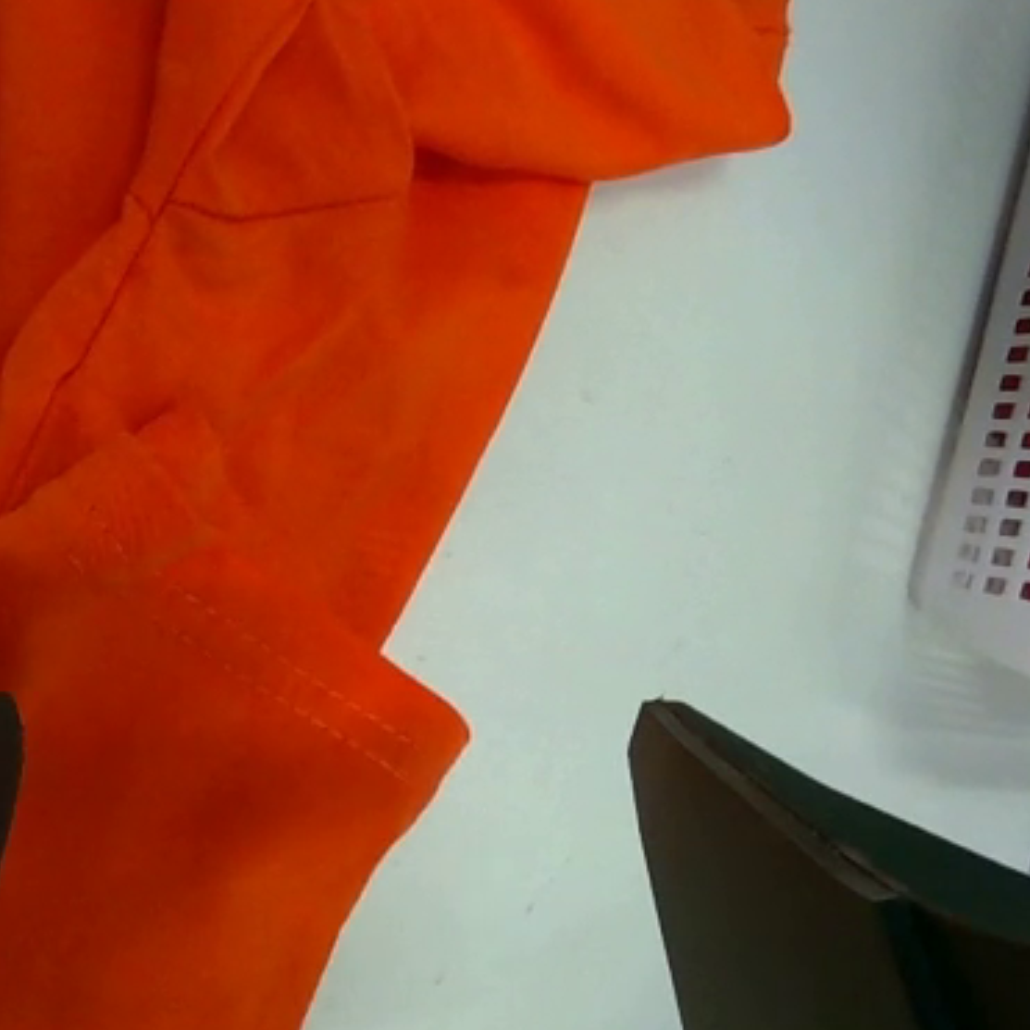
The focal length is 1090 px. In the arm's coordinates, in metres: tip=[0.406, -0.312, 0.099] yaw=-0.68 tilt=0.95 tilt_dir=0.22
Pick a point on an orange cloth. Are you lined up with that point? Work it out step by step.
Orange cloth: at (201, 198)
Spot straight below the gripper: (201, 677)
Error right in the picture ~ 0.009 m
Error up in the picture ~ 0.074 m
Picture right, in the arm's axes = (cos(yaw), sin(yaw)) = (cos(-0.68), sin(-0.68)) = (0.778, -0.629)
Picture up, in the arm's axes = (-sin(yaw), cos(yaw)) = (0.629, 0.778)
Move = error right * picture right + error up * picture up = 0.009 * (0.778, -0.629) + 0.074 * (0.629, 0.778) = (0.054, 0.052) m
Goal = tip + move = (0.406, -0.312) + (0.054, 0.052) = (0.460, -0.260) m
Distance to move = sqrt(0.054**2 + 0.052**2) = 0.075 m
Lined up (within 0.02 m)? 0.075 >= 0.02, so no
